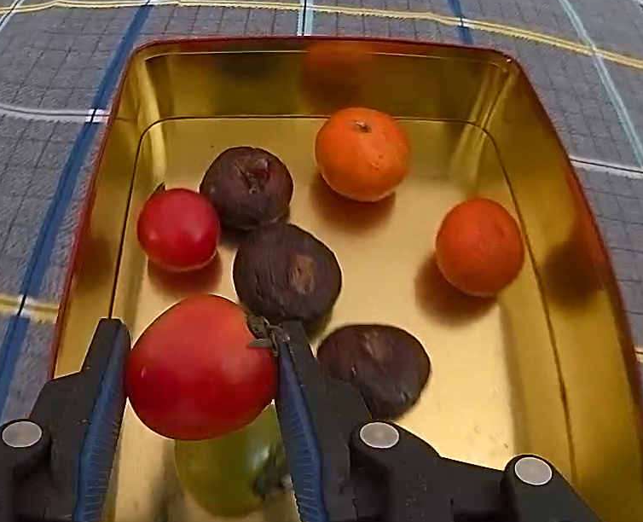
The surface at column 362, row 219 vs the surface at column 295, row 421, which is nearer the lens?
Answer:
The surface at column 295, row 421
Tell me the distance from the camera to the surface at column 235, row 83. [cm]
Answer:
22.3 cm
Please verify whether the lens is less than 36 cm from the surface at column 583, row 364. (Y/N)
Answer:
Y
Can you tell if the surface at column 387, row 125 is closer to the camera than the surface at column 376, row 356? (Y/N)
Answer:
N
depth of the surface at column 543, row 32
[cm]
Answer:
32.1 cm
